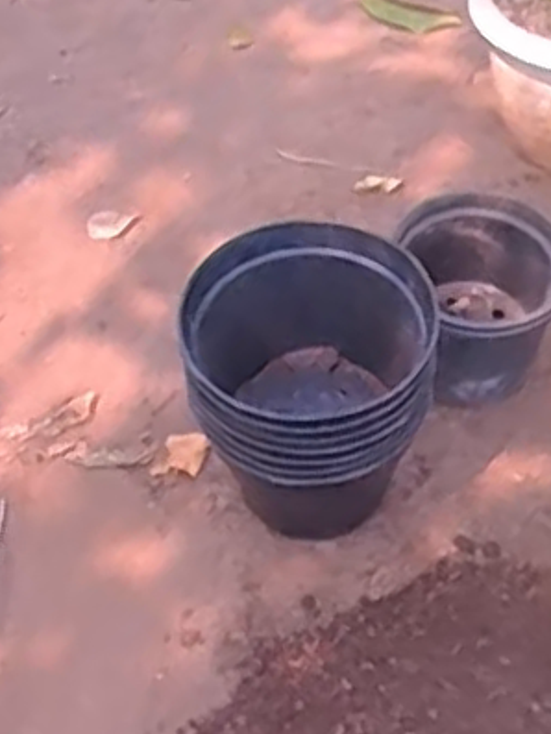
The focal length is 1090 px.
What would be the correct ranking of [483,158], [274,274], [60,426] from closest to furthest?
1. [274,274]
2. [60,426]
3. [483,158]

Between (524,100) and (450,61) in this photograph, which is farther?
(450,61)

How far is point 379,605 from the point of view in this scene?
0.81 m

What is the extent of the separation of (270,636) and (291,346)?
0.704 ft

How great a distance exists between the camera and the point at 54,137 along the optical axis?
3.664ft

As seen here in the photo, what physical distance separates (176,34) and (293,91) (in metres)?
0.17

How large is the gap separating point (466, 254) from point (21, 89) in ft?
1.76

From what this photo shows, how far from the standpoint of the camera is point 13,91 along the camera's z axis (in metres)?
1.14

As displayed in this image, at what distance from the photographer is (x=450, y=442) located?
88.8 cm

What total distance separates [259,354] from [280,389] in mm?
31

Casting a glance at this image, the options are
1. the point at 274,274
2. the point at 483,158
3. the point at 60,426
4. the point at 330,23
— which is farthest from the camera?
the point at 330,23

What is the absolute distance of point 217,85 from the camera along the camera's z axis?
1.16 meters

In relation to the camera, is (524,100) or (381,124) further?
(381,124)

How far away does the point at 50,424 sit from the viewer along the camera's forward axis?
909 mm

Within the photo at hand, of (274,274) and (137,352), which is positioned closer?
(274,274)

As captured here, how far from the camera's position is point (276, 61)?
3.871ft

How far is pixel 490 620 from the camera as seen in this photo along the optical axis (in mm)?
762

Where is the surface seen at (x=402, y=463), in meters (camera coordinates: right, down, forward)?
(0.100, 0.075, 0.870)

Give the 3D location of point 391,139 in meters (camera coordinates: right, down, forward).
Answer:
(0.119, -0.234, 1.109)

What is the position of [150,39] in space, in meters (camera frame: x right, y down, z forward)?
(-0.141, -0.370, 1.208)

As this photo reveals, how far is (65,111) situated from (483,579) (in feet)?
2.15

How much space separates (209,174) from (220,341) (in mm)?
330

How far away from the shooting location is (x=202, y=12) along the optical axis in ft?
4.07
